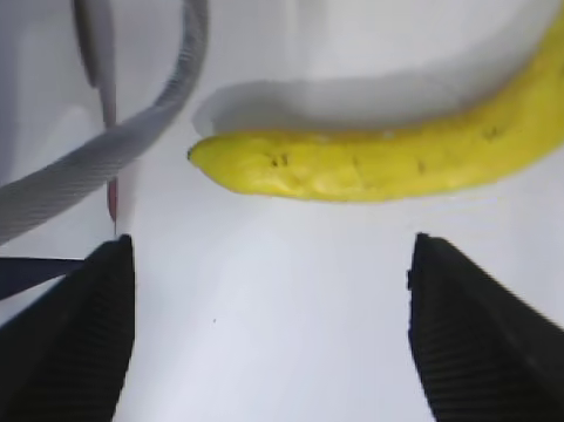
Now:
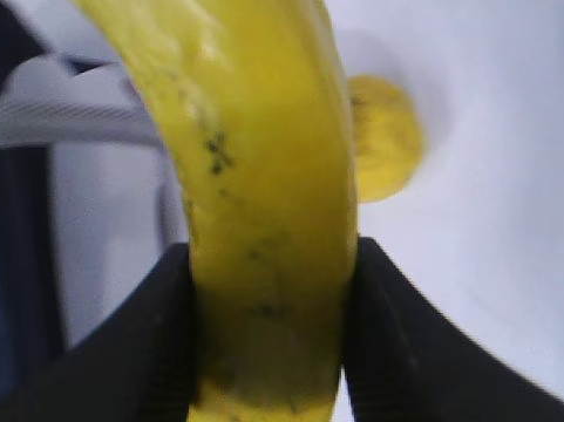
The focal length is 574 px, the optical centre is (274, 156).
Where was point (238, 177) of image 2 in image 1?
moved
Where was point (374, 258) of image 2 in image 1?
on the gripper
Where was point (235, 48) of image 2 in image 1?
moved
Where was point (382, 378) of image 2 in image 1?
on the gripper
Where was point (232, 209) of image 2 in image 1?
moved
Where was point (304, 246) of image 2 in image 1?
moved
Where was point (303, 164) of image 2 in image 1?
moved
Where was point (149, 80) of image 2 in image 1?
moved
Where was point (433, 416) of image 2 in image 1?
on the gripper
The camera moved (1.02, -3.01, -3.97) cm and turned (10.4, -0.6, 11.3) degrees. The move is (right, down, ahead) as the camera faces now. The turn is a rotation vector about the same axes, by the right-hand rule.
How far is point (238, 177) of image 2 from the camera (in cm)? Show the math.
Match in image 1: it moved, so can't triangulate
Estimated depth ≈ 8.4 cm
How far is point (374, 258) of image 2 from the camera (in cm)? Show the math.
Match in image 1: it moves with the camera, so can't triangulate
Estimated depth ≈ 10.6 cm
